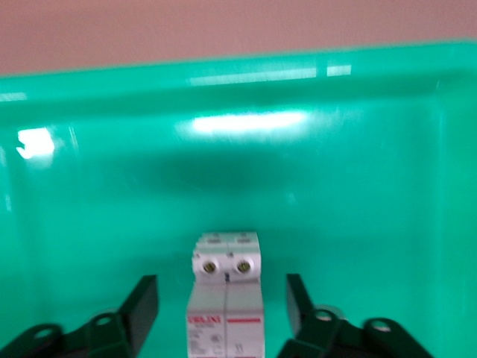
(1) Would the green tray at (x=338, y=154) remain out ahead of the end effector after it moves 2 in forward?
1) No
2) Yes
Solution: 1
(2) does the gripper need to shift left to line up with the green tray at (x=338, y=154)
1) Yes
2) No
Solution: 2
